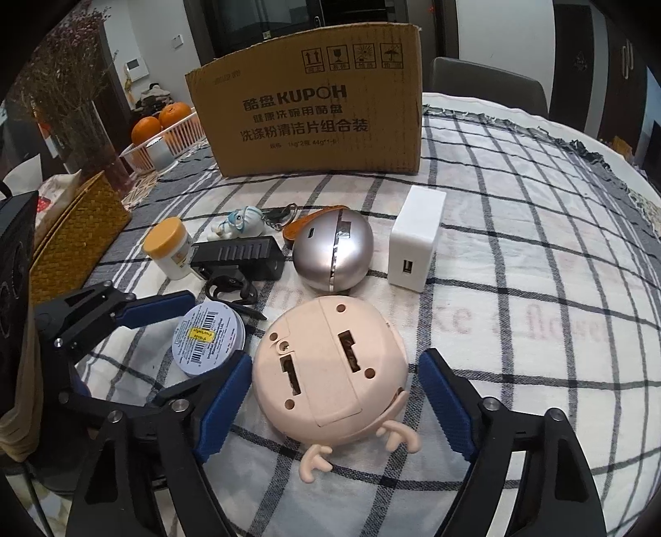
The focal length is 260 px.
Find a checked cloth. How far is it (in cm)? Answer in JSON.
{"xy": [540, 299], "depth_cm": 12.9}
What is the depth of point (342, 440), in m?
0.082
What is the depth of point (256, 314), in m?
0.145
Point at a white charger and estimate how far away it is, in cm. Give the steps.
Pixel: (416, 228)
Opposite edges: (390, 232), (436, 243)
Size in pixels = √((436 - 390)² + (243 - 232)²) = 47 px
True size ≈ 2.3 cm
Depth = focal length · true size / size in pixels = 260 · 2.3 / 47 = 12.7 cm
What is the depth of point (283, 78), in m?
0.163
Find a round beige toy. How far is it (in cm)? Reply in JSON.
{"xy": [331, 366], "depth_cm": 9.4}
